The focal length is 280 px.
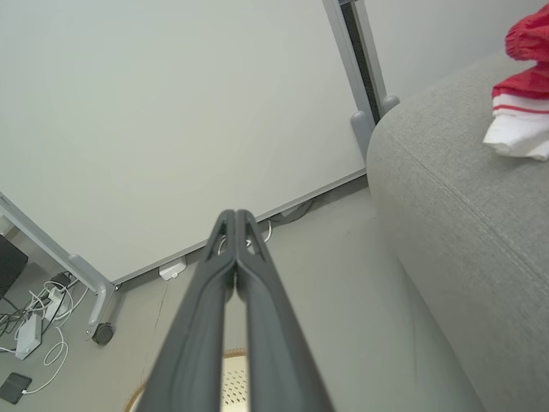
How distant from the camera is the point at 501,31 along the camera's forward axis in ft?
2.19

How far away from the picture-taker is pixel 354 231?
2.542 feet

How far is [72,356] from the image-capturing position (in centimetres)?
84.9

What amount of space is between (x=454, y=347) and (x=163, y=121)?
2.261 feet

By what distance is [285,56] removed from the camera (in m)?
0.63

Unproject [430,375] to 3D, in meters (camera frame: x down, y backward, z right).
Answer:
(0.273, -0.474, 0.250)

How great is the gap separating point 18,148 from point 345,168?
0.88 meters

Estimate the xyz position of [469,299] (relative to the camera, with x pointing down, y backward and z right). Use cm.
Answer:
(8.3, -26.5, 17.1)

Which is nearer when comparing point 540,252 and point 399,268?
point 540,252

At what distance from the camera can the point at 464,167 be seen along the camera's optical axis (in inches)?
11.50

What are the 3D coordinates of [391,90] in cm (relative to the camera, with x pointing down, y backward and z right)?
(-28.2, -71.2, 28.2)

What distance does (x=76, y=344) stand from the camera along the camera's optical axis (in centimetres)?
88.5

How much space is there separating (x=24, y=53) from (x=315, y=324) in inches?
34.42

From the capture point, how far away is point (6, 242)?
68.52 inches

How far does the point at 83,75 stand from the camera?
576 millimetres

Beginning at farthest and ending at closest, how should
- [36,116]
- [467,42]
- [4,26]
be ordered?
[467,42] → [36,116] → [4,26]

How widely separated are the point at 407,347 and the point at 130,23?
828mm

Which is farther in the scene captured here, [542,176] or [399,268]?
[399,268]

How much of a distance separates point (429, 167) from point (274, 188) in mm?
516

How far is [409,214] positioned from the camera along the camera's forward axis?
14.08 inches

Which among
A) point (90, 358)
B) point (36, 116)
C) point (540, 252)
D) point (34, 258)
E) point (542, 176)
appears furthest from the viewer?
point (34, 258)

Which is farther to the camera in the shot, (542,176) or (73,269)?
(73,269)

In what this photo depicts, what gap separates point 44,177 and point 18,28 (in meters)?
0.37
